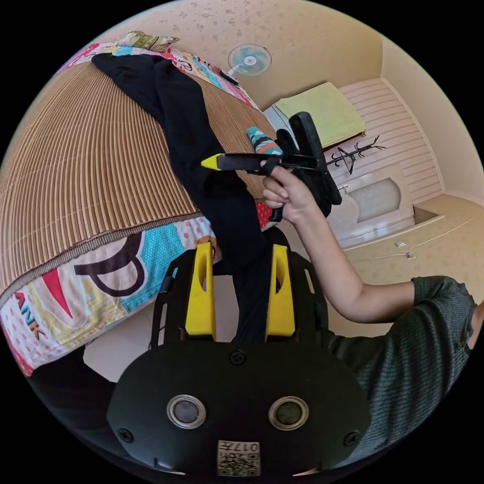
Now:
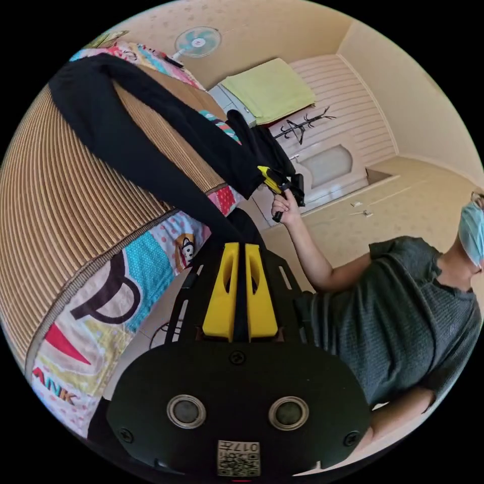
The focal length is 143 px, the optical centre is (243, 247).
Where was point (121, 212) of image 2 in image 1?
[152, 199]
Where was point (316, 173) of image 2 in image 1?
[363, 206]
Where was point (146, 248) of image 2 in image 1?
[166, 238]
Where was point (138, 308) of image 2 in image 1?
[138, 290]
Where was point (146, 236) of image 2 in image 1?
[169, 227]
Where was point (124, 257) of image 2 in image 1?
[142, 239]
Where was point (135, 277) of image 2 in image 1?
[145, 260]
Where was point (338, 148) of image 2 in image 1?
[387, 181]
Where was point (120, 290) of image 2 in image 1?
[126, 266]
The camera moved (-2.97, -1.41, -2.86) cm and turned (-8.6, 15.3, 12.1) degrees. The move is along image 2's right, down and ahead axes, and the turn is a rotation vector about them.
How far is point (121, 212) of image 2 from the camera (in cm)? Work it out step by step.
Same point in image 1: (152, 199)
Lens distortion: too large to triangulate
Depth by eye ≈ 18.6 cm
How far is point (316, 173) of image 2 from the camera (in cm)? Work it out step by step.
Same point in image 1: (363, 206)
Lens distortion: too large to triangulate
Depth by eye ≈ 209.2 cm
